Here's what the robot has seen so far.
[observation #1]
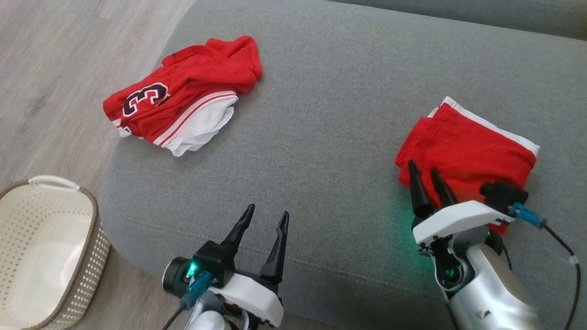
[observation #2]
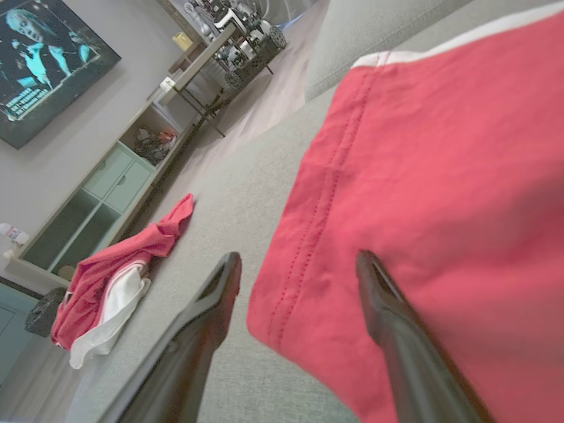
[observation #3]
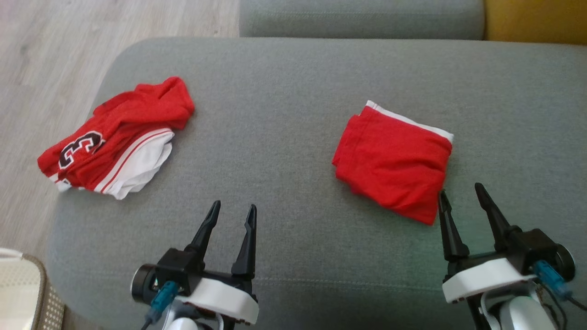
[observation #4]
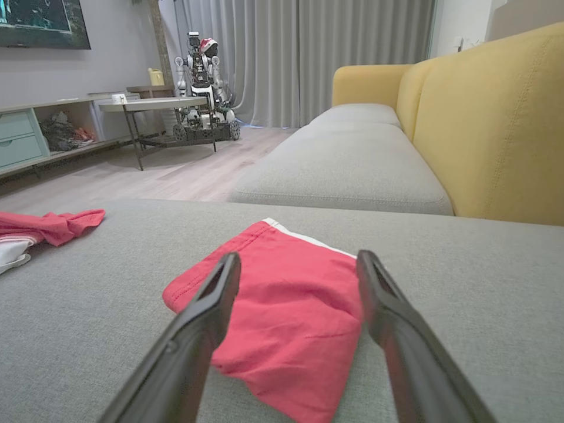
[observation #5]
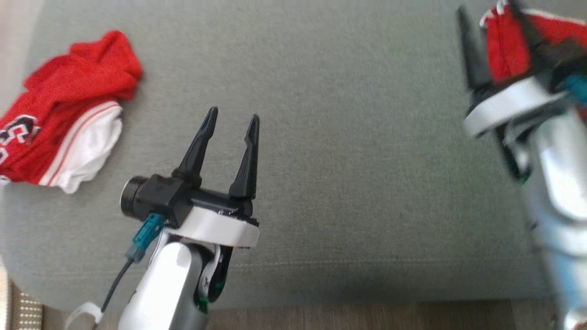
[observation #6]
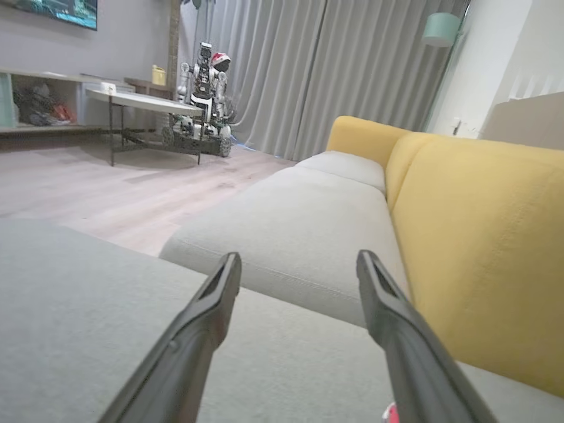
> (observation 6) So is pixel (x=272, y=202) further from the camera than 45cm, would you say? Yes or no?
Yes
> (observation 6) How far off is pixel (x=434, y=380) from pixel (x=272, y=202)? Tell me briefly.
The distance is about 79cm.
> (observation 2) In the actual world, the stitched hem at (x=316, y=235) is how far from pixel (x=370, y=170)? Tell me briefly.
Around 3cm.
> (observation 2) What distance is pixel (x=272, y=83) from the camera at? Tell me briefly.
Close to 211cm.
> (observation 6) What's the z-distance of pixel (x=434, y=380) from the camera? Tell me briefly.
About 6cm.
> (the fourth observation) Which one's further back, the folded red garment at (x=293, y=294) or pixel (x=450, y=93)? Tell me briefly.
I'd go with pixel (x=450, y=93).
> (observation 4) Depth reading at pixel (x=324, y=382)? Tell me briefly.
I'd estimate 19cm.
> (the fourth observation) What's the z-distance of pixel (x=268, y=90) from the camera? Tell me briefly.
That's 360cm.
